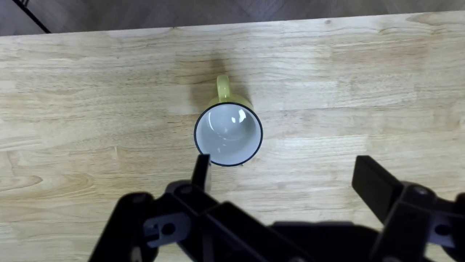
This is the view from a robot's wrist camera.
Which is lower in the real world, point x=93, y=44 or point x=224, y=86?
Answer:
point x=93, y=44
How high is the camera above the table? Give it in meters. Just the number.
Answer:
0.430
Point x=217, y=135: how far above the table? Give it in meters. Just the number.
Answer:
0.017
